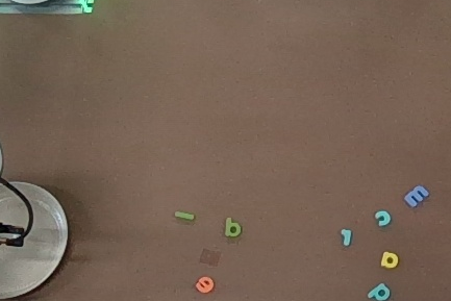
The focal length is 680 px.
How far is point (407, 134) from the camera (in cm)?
118.4
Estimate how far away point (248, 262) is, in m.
1.108
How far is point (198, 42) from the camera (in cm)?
124.5
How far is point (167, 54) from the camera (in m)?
1.237
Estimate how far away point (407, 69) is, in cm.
122.7
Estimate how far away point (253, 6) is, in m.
1.258
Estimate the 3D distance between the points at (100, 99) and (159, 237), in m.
0.287
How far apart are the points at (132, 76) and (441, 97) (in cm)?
55.2
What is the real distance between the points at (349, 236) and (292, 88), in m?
0.300
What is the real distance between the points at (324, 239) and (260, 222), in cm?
10.9
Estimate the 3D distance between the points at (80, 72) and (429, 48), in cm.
63.2
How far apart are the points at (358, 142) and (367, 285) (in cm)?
25.8
